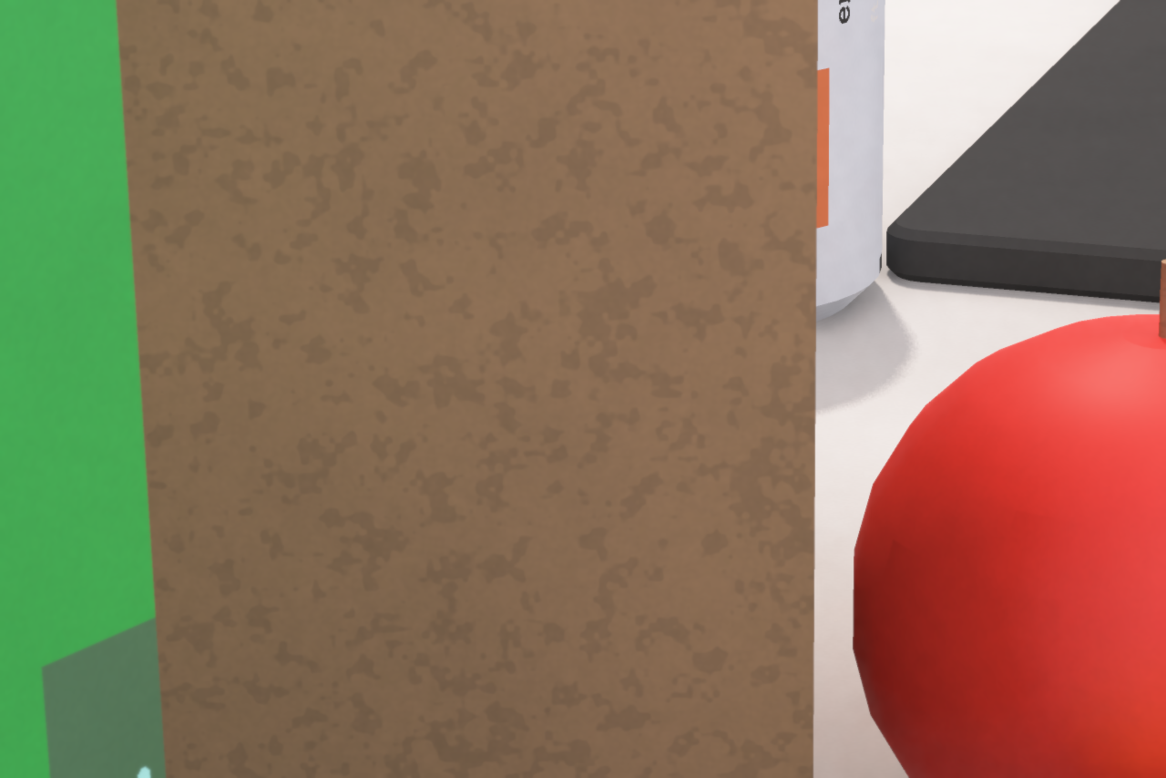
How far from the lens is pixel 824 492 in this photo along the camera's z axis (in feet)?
1.923

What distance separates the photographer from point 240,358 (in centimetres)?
35.1

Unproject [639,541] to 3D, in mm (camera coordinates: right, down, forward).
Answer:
(6, 17, 357)

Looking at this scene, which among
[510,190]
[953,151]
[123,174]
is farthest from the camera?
[953,151]

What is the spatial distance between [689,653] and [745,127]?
6.1cm

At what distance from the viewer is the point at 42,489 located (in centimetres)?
28.0

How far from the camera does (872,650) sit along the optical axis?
1.388 ft

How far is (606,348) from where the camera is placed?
350 millimetres

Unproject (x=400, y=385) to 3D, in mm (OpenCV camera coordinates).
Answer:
(-20, 0, 352)

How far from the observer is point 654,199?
34.4cm

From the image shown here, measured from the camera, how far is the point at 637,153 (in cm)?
34.3

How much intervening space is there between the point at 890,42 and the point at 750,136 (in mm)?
614

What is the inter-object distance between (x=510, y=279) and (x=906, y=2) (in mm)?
672

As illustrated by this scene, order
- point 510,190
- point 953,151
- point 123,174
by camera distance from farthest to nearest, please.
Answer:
point 953,151 → point 510,190 → point 123,174

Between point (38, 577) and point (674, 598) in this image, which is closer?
point (38, 577)

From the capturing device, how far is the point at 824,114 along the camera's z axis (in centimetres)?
66.4

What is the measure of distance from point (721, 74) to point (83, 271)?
0.088 meters

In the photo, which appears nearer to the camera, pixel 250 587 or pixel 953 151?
pixel 250 587

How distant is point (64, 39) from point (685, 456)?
10.6cm

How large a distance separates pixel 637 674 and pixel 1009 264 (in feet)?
1.166

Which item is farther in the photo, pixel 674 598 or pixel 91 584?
pixel 674 598

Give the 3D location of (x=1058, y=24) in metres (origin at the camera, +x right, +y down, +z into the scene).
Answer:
(0.144, -0.110, 0.967)

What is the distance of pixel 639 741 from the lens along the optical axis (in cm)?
36.5
